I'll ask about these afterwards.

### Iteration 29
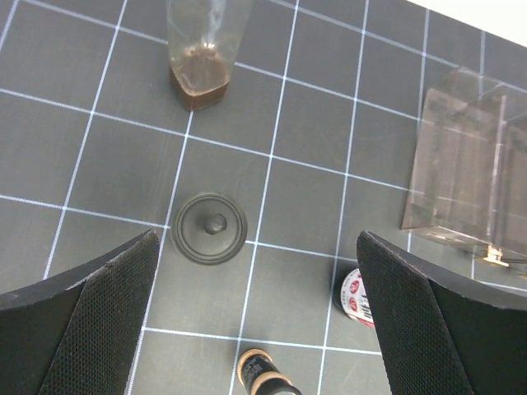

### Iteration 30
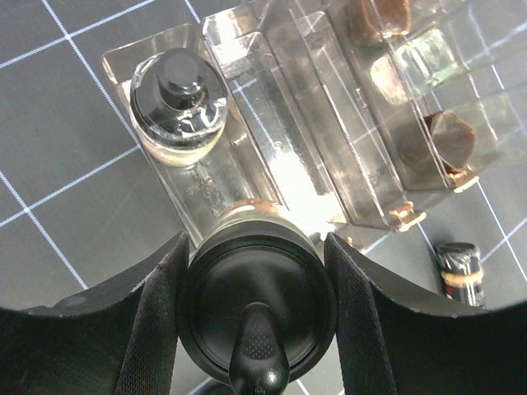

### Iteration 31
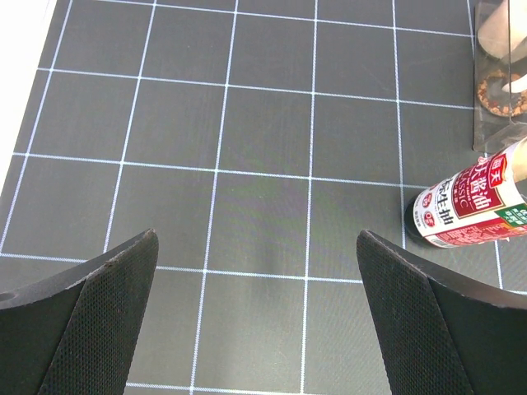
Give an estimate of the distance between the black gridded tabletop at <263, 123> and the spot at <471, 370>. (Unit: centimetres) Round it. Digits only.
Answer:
33
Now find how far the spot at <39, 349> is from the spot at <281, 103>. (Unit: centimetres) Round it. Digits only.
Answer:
35
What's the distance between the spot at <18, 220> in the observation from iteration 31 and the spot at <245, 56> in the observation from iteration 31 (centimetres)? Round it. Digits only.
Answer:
31
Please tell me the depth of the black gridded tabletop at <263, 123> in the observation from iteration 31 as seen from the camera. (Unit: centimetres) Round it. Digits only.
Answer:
37
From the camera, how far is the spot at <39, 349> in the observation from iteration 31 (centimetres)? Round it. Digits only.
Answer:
7
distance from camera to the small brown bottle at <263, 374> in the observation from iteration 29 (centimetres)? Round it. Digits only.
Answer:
29
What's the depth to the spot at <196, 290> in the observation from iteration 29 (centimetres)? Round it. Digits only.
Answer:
35
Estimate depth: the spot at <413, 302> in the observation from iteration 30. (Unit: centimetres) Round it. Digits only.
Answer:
7
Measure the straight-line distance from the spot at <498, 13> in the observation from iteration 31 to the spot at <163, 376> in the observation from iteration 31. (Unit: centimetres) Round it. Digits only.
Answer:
54
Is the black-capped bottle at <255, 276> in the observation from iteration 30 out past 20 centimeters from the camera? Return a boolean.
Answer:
false
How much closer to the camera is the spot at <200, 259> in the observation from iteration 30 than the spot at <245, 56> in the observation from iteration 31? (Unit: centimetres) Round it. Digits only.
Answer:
28
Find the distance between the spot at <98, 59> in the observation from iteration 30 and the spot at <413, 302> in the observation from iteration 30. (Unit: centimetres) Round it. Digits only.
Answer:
31
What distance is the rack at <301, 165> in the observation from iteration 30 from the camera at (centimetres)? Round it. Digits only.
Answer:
33
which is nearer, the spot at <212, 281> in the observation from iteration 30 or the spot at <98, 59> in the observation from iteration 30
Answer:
spot at <212, 281> in the observation from iteration 30
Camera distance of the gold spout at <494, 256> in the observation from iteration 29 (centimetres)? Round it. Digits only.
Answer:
42
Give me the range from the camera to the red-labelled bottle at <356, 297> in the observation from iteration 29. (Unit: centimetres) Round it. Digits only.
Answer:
34
